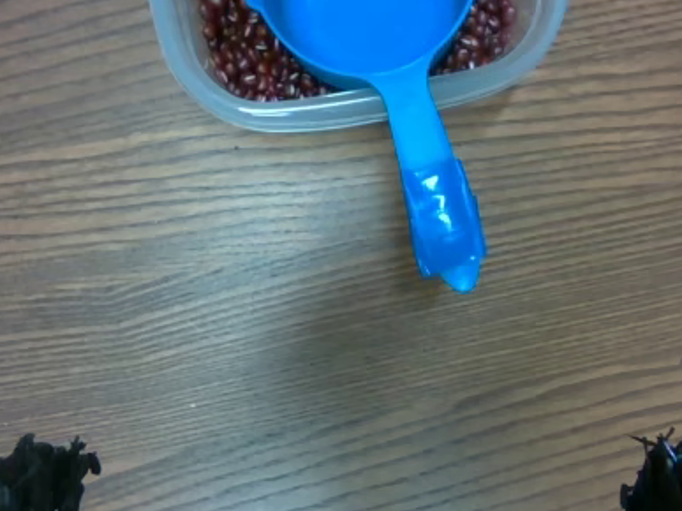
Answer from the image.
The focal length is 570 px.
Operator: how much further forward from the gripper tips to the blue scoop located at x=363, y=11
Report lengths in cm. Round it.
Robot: Something like 20 cm.
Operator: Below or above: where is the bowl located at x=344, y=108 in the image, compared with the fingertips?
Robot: The bowl located at x=344, y=108 appears above the fingertips in the image.
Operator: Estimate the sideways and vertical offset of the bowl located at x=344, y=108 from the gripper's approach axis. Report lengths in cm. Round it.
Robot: Go 1 cm to the left and 4 cm up.
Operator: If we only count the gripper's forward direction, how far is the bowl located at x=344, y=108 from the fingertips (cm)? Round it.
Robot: Looks like 16 cm.
